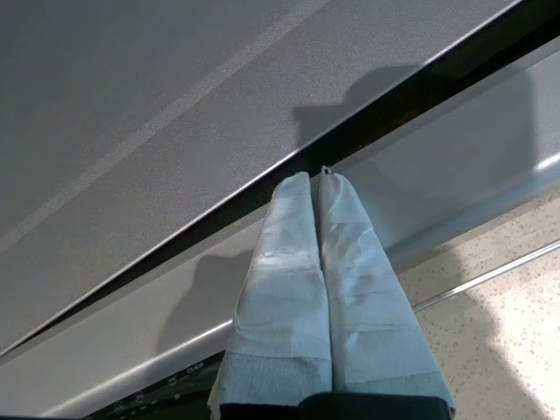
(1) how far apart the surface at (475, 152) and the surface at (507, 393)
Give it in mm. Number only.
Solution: 264
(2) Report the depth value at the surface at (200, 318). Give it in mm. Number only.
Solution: 161
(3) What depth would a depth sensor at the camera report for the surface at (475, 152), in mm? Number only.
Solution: 140
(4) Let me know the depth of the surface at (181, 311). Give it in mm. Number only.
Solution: 165
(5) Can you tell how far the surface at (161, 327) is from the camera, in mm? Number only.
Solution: 168
